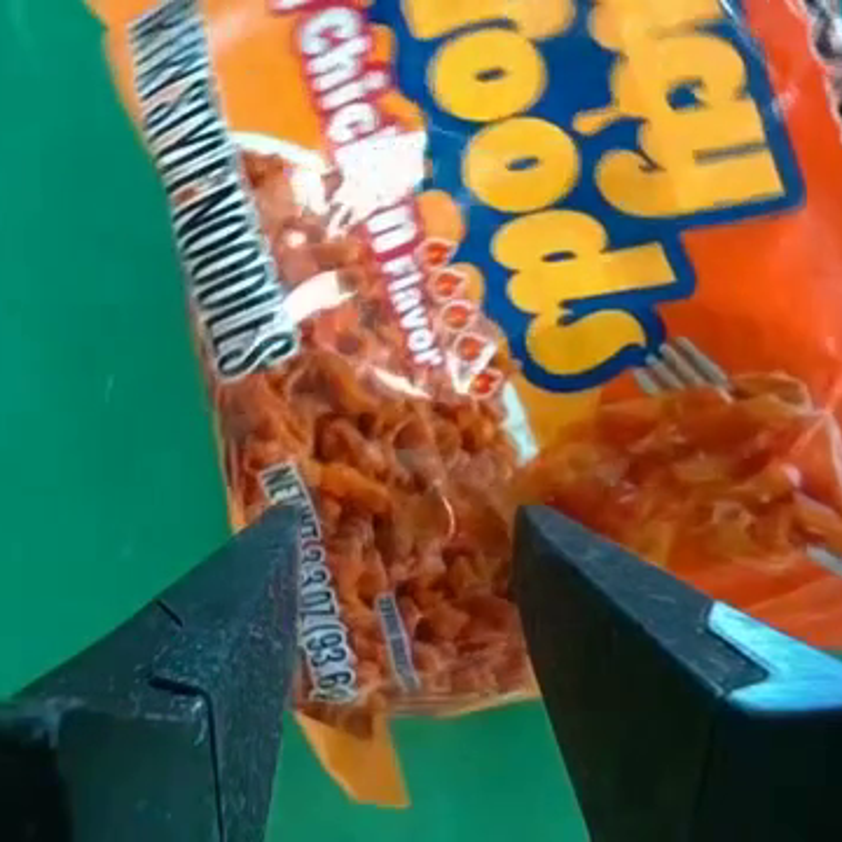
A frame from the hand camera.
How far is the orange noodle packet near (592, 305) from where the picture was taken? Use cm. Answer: 10.2
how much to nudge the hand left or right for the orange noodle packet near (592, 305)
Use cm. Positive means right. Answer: 2.2
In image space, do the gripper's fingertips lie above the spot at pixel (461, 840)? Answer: yes
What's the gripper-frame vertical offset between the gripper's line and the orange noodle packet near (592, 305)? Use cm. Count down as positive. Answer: -3.4
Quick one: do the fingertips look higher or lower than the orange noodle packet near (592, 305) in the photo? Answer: lower
